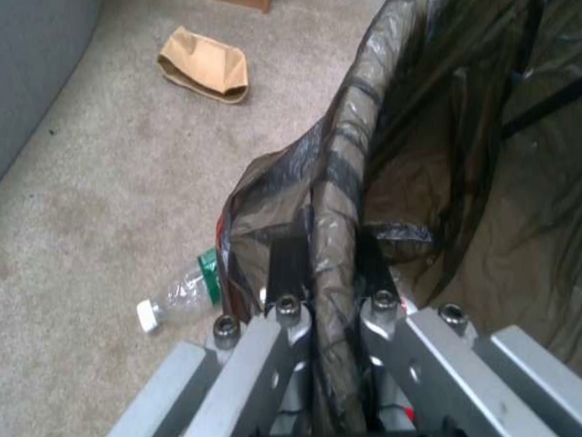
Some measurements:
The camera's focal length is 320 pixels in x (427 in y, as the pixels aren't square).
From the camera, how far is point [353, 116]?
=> 0.119 m.
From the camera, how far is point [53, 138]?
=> 0.596 m.
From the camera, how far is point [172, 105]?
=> 0.680 m.
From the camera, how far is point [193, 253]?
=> 0.535 m.
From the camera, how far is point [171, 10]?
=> 0.835 m.
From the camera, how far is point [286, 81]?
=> 0.760 m.
